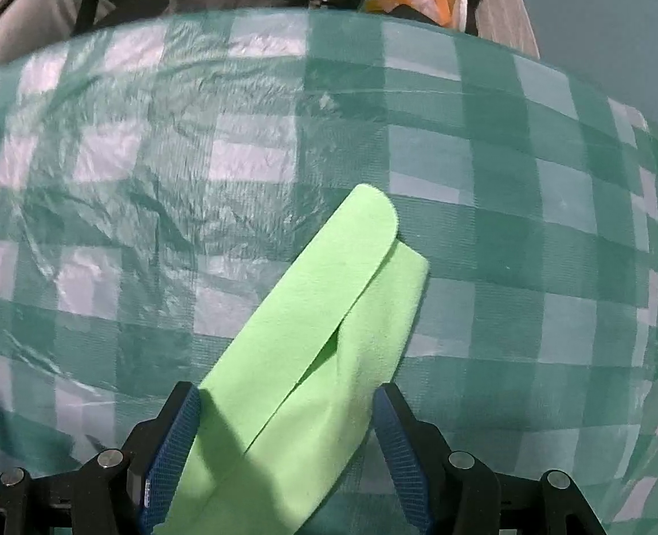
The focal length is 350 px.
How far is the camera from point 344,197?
0.131m

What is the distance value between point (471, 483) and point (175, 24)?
21.7 centimetres

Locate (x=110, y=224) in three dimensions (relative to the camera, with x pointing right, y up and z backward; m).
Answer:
(-0.090, 0.020, -0.127)

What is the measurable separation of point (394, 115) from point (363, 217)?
0.050m

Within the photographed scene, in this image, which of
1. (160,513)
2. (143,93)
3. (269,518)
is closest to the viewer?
(160,513)

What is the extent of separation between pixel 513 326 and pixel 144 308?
0.148 metres

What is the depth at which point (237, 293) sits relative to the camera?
12.6cm

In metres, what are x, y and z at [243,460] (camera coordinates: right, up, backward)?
(-0.031, -0.071, -0.115)

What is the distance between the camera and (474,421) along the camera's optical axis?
124 millimetres

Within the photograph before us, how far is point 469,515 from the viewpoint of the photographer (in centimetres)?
5.4

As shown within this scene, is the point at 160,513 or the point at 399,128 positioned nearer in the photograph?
the point at 160,513

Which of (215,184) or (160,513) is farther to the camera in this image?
(215,184)

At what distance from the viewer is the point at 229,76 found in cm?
13.5

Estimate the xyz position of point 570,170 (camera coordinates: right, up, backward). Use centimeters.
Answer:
(11.6, 4.9, -13.6)

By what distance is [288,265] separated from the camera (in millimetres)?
128

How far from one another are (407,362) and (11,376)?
7.41 inches

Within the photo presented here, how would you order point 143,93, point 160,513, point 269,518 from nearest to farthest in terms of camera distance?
point 160,513 < point 269,518 < point 143,93

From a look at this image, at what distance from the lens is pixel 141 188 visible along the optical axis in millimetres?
129

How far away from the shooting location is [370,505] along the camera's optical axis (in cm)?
11.9

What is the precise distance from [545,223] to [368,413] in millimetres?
109

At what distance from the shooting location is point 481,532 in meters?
0.049

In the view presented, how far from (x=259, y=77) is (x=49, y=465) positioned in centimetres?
21.2

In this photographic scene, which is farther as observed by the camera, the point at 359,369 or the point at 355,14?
the point at 355,14
